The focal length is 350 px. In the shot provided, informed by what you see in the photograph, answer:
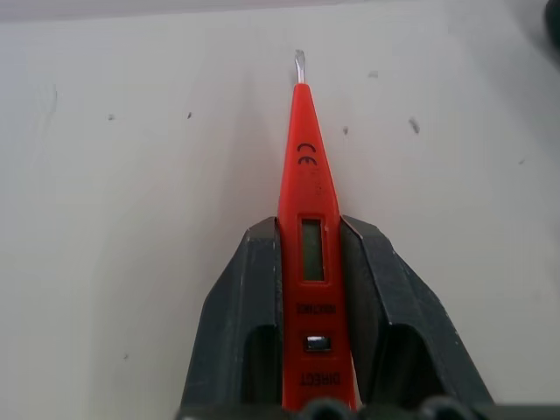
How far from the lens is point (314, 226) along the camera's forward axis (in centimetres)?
8.7

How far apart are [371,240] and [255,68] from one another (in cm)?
8.9

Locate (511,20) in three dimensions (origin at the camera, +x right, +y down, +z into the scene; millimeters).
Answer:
(104, -86, 151)

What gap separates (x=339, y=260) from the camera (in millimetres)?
84

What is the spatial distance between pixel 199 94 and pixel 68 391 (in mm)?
99

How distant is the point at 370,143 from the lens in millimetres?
113

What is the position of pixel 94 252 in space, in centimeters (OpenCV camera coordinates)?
(-5.2, 1.1, 9.7)

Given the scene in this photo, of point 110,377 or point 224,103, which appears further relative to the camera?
point 224,103

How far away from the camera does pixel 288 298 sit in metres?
0.08

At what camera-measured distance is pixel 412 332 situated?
2.37 inches

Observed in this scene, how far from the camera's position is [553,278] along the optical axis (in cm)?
9.6

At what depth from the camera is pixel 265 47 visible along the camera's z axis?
14.0cm

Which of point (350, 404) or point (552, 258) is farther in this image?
point (552, 258)

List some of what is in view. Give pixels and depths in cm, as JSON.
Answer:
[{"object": "slim orange screwdriver", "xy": [308, 236], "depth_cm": 8.6}]

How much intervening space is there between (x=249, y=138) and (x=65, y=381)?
0.273 feet

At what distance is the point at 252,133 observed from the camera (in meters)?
0.12

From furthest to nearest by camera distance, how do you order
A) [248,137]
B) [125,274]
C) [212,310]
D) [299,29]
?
[299,29], [248,137], [125,274], [212,310]
